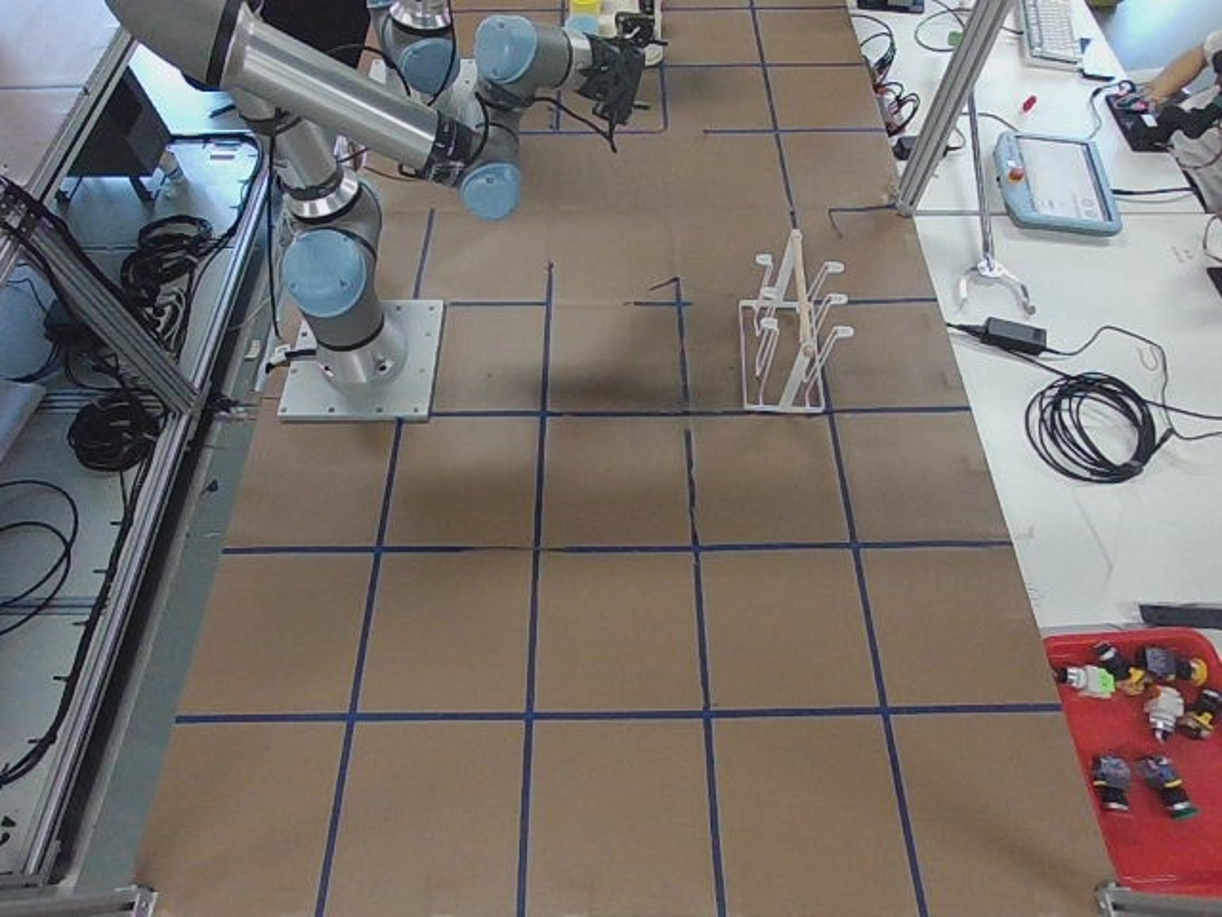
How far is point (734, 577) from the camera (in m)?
1.035
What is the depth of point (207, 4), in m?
0.710
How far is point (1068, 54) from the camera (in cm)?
175.1
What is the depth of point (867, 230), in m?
1.384
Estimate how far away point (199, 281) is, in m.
2.194
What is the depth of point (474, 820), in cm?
88.6
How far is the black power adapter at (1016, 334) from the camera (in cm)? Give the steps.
Edges: (986, 328), (1047, 340)
Actual size ≈ 11.1 cm
Size in pixels = √((1047 − 986)² + (340 − 328)²) = 62 px
Focal length ≈ 700 px
Depth = focal length × actual size ÷ size in pixels = 700 × 11.1 ÷ 62 = 125.3 cm
